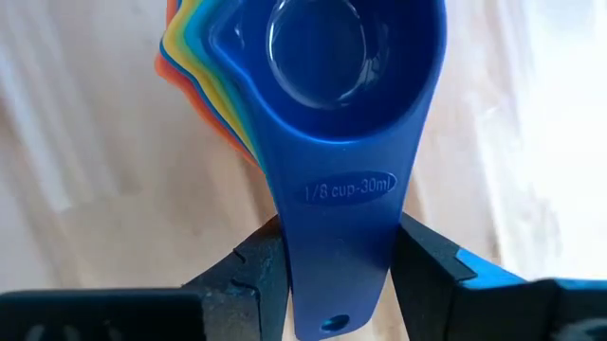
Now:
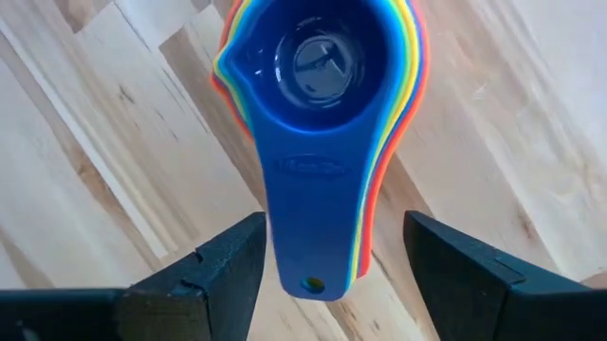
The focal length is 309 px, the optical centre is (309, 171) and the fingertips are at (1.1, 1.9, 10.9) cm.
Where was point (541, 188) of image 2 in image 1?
[512, 213]
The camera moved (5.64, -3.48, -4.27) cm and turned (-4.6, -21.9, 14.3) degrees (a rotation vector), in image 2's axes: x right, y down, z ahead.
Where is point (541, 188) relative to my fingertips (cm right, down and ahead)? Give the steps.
Same point in image 1: (512, 213)
Lens distortion: small
Without the rotation = (512, 213) rotated by (4.6, 21.9, -14.3) degrees = (755, 107)
Shift in x = 755 - 541 = 214 px
Pixels from centre = 755 - 309 = 446 px
Depth = (focal length * move right - pixels from centre * move ahead) / shift = (309 * 5.64 - 446 * (-4.27)) / 214 = (1742.76 - (-1904.42)) / 214 = 3647.18 / 214 = 17.0 cm
Right of the camera ~ 12.9 cm
Down from the camera ~ 1.0 cm
Offset = (right, down, depth) - fingertips = (12.9, 1.0, 17.0) - (1.1, 1.9, 10.9) = (11.8, -0.9, 6.1) cm
Is that point where the fingertips would close? no
